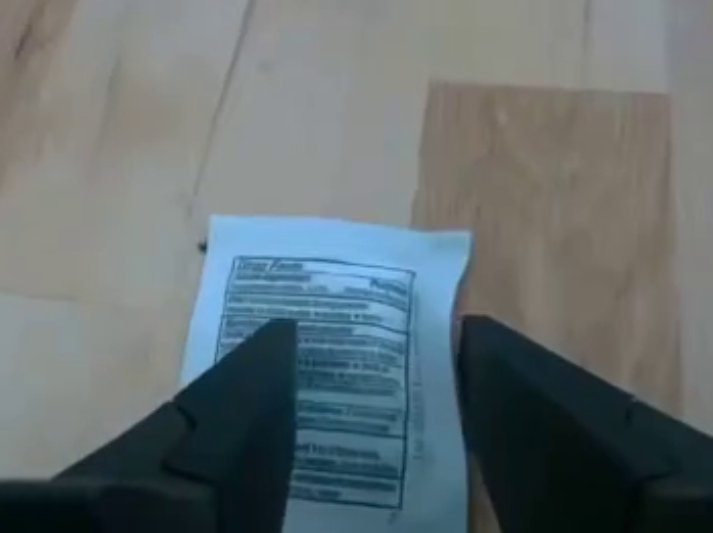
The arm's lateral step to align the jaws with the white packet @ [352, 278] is 0.5 cm to the left.
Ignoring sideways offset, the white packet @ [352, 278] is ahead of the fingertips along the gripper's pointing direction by 1.2 cm.
